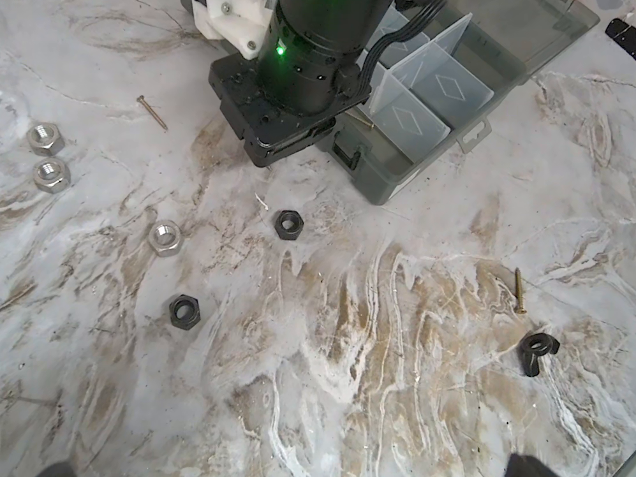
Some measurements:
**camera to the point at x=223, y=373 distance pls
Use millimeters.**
about 301mm

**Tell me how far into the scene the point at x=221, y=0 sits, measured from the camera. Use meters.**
about 0.302m

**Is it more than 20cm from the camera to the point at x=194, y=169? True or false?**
true

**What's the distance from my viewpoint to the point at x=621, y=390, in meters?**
about 0.353m

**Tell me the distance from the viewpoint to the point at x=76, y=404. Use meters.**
about 0.275m

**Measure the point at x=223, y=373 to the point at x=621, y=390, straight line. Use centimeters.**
about 31.2cm

